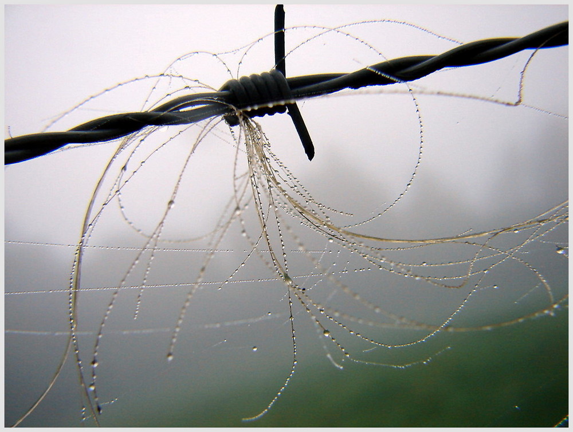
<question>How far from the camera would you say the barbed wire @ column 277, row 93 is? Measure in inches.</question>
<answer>2.6 in</answer>
